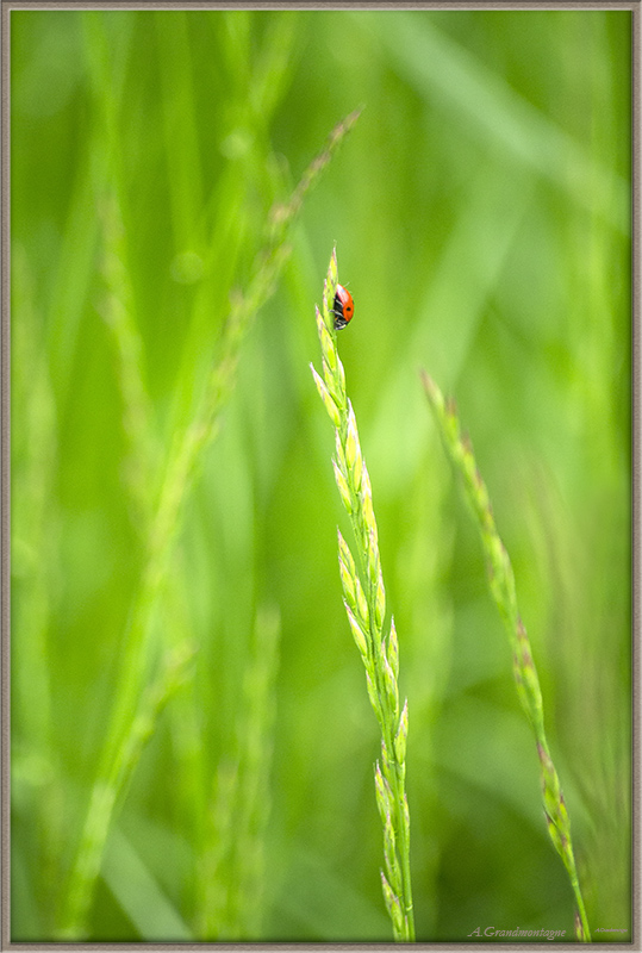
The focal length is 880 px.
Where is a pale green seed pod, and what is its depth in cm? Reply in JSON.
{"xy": [390, 681], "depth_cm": 12.2}
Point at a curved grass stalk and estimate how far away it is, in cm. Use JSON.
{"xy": [368, 617], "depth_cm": 12.2}
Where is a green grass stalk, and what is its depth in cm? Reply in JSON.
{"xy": [167, 541], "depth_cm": 15.5}
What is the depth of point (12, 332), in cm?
20.1
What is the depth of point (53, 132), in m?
0.23
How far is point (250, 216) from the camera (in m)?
0.20
